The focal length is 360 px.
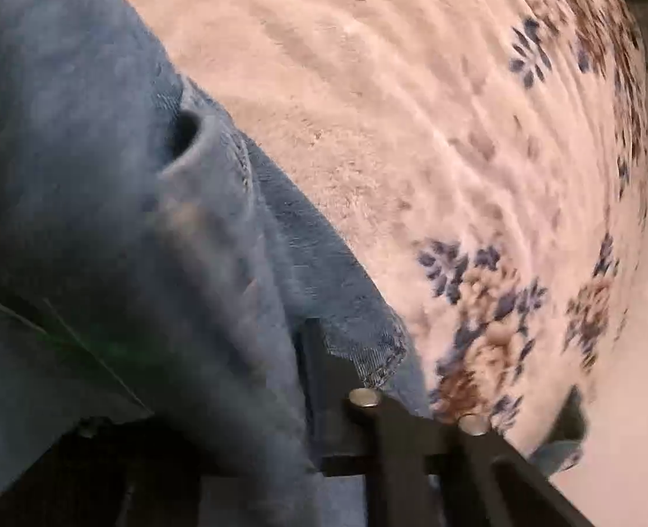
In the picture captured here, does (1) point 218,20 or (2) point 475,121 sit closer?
(1) point 218,20

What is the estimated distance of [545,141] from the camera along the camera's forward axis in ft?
1.001

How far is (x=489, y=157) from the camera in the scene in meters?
0.259

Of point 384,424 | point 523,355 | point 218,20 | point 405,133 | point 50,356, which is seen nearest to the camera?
point 384,424

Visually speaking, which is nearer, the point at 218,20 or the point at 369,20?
the point at 218,20

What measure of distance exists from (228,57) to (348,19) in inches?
3.42

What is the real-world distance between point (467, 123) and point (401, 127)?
73 mm

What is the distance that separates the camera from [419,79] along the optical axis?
0.712 ft

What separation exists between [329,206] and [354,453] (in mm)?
145

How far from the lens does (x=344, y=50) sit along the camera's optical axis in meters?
0.186

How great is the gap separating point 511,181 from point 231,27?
256 millimetres

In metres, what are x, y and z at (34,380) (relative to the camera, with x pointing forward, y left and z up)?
(0.104, 0.117, -0.053)

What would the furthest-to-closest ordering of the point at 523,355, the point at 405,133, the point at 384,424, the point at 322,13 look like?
1. the point at 523,355
2. the point at 405,133
3. the point at 322,13
4. the point at 384,424

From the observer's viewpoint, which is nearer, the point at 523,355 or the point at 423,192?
the point at 423,192

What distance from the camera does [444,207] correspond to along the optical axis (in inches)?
9.40

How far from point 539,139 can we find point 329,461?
0.359 meters

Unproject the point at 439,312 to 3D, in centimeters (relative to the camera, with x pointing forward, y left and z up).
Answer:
(25.0, -8.5, -3.7)

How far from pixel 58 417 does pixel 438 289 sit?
24.1cm

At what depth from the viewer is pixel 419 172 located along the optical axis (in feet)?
0.735

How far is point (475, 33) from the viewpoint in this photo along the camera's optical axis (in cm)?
24.1

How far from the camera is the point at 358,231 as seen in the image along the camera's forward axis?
8.16 inches

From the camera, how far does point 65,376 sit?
0.356 feet

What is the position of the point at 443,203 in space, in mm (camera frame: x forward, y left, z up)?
(238, -85, 40)
